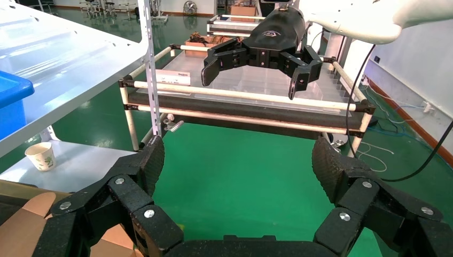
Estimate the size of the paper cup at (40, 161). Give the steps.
Real size ≈ 9.6 cm
Endpoints: (37, 144), (43, 171)
Size in pixels = √((43 - 37)² + (171 - 144)²) = 28 px
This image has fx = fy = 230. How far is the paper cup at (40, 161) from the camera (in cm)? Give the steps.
Depth = focal length × real size / size in pixels = 230 × 9.6 / 28 = 78.9 cm
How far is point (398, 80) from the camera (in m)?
2.65
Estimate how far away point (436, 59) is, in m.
2.19
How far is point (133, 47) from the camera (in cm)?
58.4
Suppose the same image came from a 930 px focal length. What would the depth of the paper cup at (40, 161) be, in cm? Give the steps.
Depth = focal length × real size / size in pixels = 930 × 9.6 / 28 = 318.9 cm
